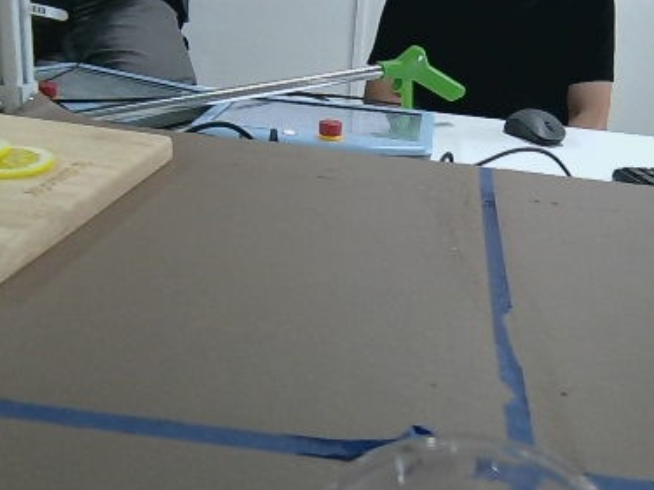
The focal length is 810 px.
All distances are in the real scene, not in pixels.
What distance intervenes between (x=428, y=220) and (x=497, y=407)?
0.218 m

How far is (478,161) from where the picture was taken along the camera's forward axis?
106.0 centimetres

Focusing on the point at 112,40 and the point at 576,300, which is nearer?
the point at 576,300

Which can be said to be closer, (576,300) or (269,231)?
(576,300)

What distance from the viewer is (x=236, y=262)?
438 millimetres

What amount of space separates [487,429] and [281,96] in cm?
93.0

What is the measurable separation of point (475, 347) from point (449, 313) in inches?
1.43

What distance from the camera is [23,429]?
290 millimetres

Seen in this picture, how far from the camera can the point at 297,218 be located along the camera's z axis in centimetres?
50.9

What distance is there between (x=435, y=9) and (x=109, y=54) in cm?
63.3

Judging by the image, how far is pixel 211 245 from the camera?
1.506 ft

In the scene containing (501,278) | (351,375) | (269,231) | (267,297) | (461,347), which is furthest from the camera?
(269,231)

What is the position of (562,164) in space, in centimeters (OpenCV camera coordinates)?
(32.0, -10.9, 107.6)

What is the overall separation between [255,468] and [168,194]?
287 mm

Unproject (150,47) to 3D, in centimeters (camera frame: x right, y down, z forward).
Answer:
(-32.3, -36.3, 151.3)

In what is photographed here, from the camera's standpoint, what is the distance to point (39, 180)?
1.585 ft

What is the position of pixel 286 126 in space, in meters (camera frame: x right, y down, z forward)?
(-0.050, -0.150, 1.023)

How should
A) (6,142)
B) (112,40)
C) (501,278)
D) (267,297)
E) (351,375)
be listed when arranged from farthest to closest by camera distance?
(112,40) > (6,142) > (501,278) > (267,297) > (351,375)

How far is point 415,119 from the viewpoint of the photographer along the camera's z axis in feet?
3.644

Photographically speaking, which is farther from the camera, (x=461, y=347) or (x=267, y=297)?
(x=267, y=297)

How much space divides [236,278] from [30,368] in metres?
0.120

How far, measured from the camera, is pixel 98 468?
0.895 ft

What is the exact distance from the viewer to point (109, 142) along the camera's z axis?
56.9cm
